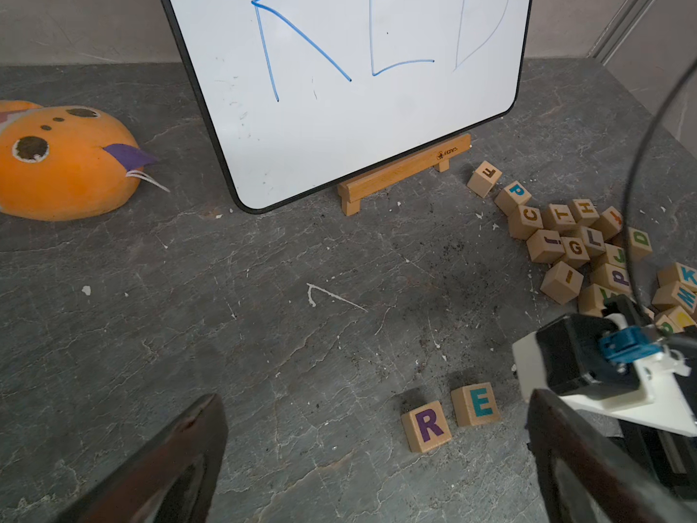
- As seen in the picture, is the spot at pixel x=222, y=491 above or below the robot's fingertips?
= Below.
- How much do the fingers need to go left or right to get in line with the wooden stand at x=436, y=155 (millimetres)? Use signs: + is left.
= -76
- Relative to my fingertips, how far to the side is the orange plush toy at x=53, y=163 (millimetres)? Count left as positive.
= 267
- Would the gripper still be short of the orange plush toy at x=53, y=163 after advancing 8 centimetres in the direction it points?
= Yep.
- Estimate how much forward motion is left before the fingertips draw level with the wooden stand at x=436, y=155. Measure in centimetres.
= 33.7
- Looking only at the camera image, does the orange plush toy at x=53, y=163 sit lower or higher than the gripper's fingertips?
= Higher.
